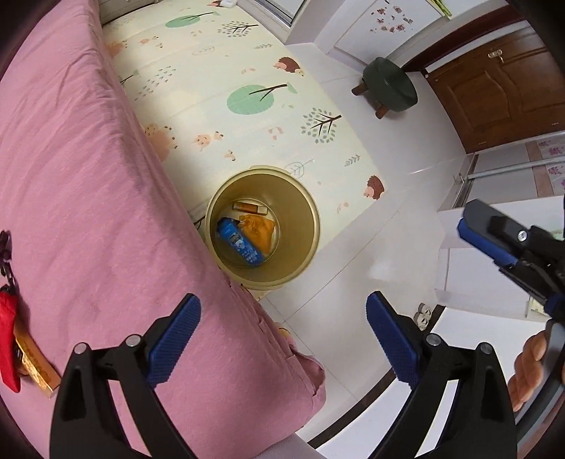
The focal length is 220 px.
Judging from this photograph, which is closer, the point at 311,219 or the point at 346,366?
the point at 311,219

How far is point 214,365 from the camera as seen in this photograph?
7.97 inches

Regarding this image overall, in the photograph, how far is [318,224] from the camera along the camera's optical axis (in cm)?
54.1

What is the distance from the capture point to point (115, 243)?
0.591 ft

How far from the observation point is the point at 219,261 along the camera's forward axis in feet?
1.493

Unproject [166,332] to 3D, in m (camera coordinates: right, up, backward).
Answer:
(-0.049, -0.040, -0.074)

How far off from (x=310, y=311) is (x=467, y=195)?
1340 millimetres

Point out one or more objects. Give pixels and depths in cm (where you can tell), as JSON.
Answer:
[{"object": "bin", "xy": [310, 215], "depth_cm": 55.0}, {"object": "bed", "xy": [88, 176]}]

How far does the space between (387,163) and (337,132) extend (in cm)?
34.0

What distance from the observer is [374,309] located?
0.326ft

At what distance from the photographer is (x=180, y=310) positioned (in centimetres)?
9.1

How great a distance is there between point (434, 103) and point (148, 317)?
232.8 cm

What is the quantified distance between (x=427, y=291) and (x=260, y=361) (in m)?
1.317

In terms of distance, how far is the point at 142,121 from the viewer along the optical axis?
606mm

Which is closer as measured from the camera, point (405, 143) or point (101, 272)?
point (101, 272)

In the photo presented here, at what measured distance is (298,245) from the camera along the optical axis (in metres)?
0.621

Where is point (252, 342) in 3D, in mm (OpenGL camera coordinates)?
(-37, -127, -236)

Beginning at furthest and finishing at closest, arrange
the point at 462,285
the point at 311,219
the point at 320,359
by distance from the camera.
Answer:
the point at 462,285 > the point at 320,359 > the point at 311,219
